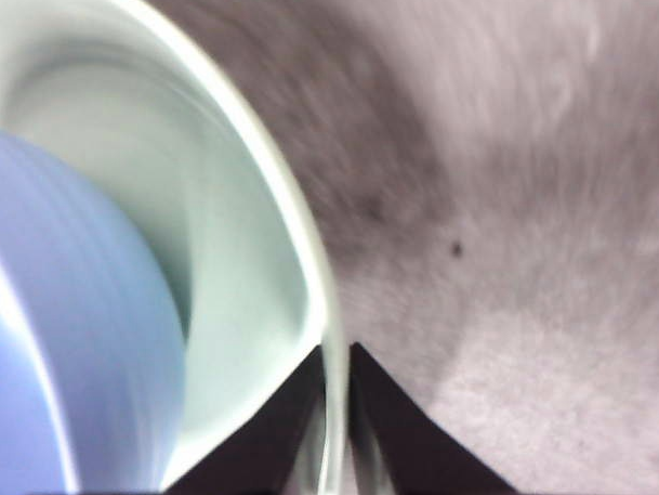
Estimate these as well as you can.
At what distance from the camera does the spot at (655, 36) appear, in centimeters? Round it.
It's roughly 10 cm from the lens.
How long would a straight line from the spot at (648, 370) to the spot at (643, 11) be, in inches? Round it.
Roughly 3 in.
